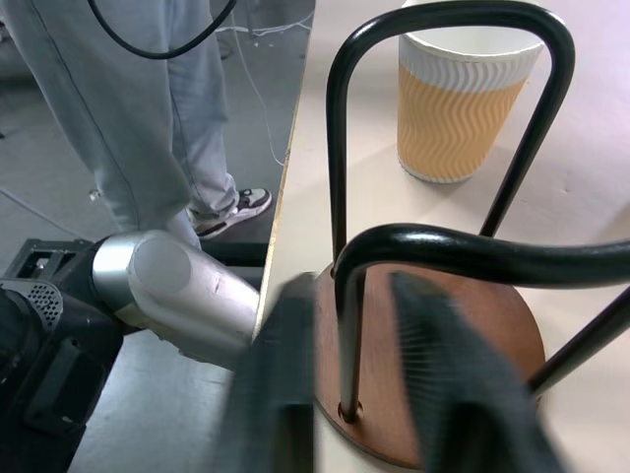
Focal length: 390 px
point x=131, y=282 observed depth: 12.8 inches.
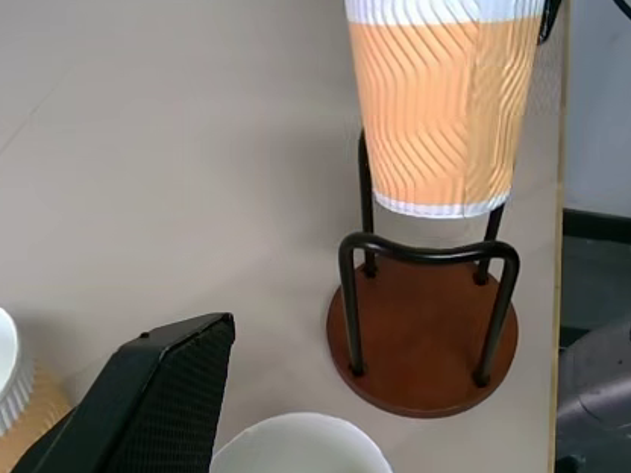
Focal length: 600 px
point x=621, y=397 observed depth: 15.7 inches.
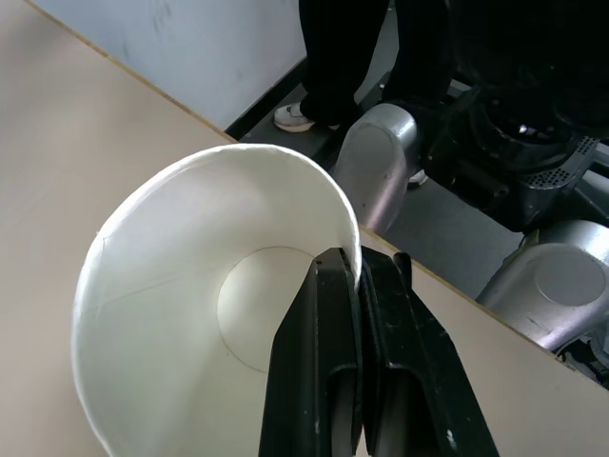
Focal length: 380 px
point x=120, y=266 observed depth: 3.7 inches.
